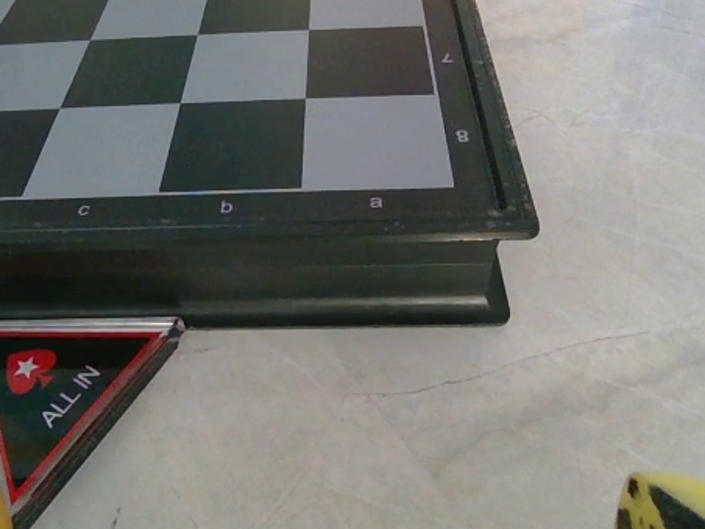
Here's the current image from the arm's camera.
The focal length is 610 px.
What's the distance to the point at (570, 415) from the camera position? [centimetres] 16.8 cm.
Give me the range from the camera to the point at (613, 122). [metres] The camera is 0.246 m from the point at (613, 122).
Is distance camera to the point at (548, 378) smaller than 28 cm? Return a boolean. True
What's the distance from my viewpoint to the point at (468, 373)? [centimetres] 17.6 cm from the camera.
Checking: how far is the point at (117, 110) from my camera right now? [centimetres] 18.9 cm or so.
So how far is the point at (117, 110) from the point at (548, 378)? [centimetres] roughly 15.3 cm
